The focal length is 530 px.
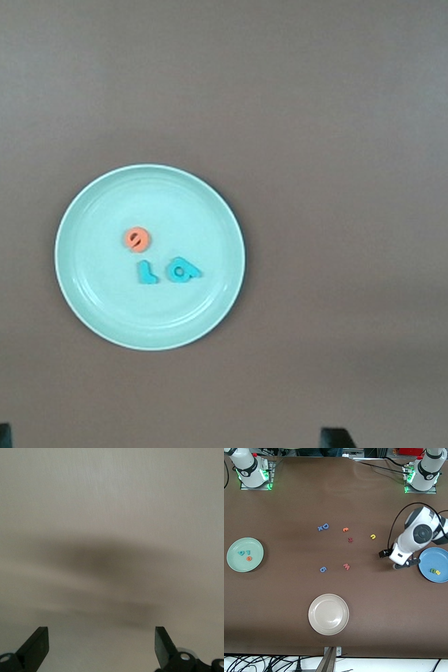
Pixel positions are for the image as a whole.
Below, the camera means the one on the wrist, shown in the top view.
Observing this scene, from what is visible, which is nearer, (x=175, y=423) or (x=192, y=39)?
(x=192, y=39)

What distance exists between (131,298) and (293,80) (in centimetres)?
28.6

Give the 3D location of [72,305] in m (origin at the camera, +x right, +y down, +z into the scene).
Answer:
(-0.160, 0.086, 0.544)

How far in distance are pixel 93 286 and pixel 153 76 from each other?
23.0 cm

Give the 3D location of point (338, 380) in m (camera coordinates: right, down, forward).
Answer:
(0.129, 0.177, 0.586)

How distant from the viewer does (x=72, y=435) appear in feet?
1.939

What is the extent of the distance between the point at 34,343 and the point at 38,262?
0.309ft

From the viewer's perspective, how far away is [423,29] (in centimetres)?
54.4

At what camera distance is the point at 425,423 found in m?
0.593

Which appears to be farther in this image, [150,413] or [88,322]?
[150,413]

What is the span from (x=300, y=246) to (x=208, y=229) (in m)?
0.102

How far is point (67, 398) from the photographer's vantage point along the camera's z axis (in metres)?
0.586

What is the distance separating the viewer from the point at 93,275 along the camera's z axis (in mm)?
560

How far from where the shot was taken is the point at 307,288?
573 mm

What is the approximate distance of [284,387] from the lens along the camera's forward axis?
586 millimetres

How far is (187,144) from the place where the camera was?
21.80 inches

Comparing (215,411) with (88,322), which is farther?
(215,411)
